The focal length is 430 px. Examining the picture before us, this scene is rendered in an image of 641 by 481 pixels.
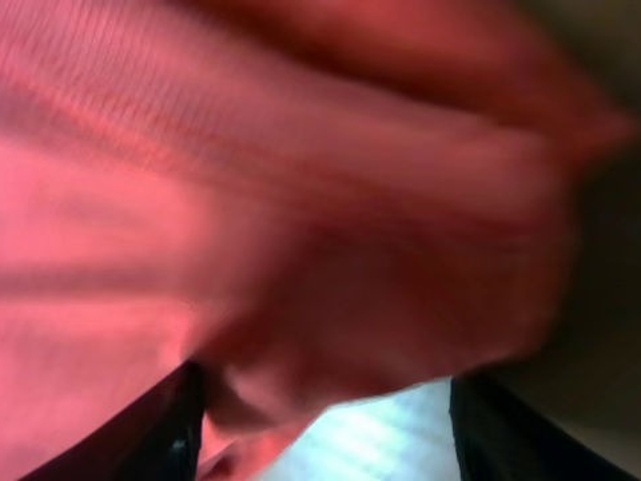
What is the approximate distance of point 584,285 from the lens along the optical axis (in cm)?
8.7

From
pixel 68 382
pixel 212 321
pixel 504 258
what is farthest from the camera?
pixel 68 382

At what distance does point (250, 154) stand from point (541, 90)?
60 millimetres

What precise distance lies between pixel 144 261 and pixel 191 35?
0.057 m

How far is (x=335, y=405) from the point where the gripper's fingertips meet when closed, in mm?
15

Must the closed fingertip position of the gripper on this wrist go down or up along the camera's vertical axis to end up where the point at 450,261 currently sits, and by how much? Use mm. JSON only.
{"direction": "up", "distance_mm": 30}

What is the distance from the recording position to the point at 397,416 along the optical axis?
10.5 cm

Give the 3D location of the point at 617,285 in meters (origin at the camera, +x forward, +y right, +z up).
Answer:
(0.085, 0.059, -0.009)

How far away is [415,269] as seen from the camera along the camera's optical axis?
0.094 meters

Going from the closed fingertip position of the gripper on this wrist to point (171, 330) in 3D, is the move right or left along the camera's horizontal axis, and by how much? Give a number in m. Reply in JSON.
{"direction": "left", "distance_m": 0.040}

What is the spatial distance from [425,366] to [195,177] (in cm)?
7.0

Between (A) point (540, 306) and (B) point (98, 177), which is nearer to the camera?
(A) point (540, 306)

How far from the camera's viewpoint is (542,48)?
3.13 inches

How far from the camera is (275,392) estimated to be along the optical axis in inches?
4.11

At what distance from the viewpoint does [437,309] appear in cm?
9.5

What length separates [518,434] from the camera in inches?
2.52

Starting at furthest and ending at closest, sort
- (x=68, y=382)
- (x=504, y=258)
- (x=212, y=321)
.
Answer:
1. (x=68, y=382)
2. (x=212, y=321)
3. (x=504, y=258)

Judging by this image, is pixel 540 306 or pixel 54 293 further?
pixel 54 293

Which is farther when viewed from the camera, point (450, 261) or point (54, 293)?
point (54, 293)

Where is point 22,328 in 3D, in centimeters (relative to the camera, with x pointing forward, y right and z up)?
(13.2, -9.1, -2.7)

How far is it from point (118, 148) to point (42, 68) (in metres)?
0.027

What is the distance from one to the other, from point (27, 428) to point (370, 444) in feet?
0.378

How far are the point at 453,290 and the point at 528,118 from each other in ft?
0.123

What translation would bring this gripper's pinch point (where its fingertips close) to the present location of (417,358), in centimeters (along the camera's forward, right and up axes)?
(0.4, 2.2, 0.8)

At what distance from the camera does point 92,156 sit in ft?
0.364

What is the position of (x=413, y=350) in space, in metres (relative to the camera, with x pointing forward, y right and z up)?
(0.098, 0.021, -0.025)

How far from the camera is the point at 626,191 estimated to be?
81mm
